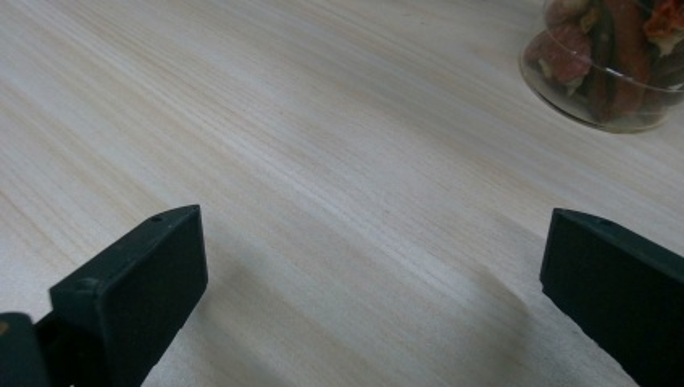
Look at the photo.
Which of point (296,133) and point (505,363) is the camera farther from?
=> point (296,133)
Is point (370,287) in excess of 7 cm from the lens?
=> yes
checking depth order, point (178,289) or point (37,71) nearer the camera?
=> point (178,289)
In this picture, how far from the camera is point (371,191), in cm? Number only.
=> 12.0
